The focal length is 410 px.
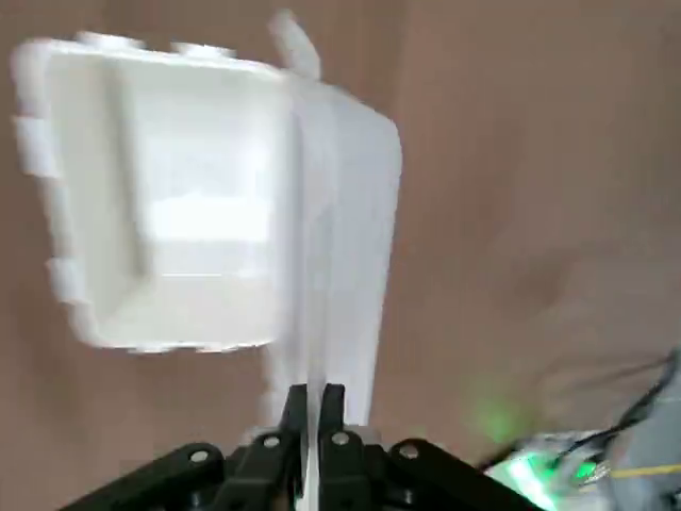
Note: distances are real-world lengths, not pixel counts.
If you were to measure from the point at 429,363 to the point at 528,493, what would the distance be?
0.274 meters

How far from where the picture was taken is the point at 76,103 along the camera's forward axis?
270mm

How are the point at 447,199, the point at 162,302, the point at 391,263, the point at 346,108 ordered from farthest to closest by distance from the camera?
the point at 391,263, the point at 447,199, the point at 162,302, the point at 346,108

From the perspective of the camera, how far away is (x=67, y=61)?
0.790 ft

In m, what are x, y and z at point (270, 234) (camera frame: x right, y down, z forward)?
(-0.068, -0.022, 0.396)

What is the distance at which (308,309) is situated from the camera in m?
0.144

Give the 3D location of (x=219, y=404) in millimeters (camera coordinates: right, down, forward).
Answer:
(-151, 181, 508)

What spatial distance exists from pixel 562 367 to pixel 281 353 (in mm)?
426

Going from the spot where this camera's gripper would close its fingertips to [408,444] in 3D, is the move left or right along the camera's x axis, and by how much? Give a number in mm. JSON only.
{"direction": "right", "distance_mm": 25}

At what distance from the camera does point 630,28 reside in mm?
364

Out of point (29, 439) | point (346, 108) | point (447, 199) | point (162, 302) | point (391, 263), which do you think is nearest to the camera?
point (346, 108)

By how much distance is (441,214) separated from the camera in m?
0.427

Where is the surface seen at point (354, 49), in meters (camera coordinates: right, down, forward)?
(0.011, -0.174, 0.343)

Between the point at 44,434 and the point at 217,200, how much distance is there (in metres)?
0.381

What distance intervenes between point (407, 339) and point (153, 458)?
0.368 m

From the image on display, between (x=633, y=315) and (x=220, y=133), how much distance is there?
1.803 feet

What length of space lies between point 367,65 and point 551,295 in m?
0.348

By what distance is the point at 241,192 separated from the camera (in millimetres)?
377

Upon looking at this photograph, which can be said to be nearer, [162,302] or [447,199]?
[162,302]

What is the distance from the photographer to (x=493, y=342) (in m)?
0.522

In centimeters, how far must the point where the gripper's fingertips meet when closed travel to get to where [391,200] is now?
12.6

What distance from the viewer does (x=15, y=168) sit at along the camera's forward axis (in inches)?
13.85

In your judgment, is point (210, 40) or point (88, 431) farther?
point (88, 431)

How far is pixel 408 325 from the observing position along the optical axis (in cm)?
49.0

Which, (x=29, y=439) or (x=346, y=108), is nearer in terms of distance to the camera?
(x=346, y=108)

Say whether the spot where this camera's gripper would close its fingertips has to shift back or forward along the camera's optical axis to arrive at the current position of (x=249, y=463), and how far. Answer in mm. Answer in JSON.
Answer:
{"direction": "back", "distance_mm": 57}

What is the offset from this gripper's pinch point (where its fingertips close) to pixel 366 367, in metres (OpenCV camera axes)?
(0.024, 0.015, 0.104)
